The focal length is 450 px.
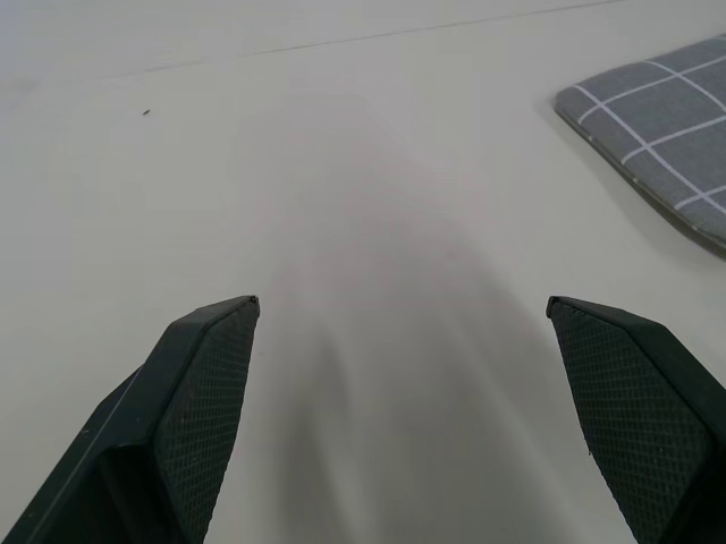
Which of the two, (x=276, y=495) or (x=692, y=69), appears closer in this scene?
(x=276, y=495)

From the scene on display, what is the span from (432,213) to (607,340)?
4.16 inches

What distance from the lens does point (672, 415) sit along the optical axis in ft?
0.204

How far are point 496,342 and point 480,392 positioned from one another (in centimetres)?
1.8

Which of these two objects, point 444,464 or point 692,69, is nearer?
point 444,464

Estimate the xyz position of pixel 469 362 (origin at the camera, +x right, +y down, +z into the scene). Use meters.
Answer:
(0.033, 0.027, 0.139)

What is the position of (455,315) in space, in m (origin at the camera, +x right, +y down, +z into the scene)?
(0.031, 0.014, 0.149)

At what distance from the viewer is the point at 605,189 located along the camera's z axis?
18.6 centimetres

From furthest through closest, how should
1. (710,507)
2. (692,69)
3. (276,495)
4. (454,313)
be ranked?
(692,69) → (454,313) → (276,495) → (710,507)

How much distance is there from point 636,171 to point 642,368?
144 millimetres

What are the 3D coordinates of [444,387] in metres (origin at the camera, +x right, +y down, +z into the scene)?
(0.025, 0.034, 0.134)

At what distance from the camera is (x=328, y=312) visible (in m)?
0.152

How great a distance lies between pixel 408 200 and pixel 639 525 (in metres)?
0.135

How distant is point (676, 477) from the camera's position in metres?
0.061

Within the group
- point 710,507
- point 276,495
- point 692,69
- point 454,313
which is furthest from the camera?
point 692,69

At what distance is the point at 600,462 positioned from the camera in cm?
7.9

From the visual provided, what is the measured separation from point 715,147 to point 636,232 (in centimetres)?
5.0

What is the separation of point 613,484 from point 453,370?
0.210 feet

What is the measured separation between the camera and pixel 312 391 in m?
0.134

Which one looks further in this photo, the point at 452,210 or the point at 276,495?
the point at 452,210

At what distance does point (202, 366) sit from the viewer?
0.229ft

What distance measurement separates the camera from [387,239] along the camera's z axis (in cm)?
17.0

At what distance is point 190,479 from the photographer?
0.064 metres
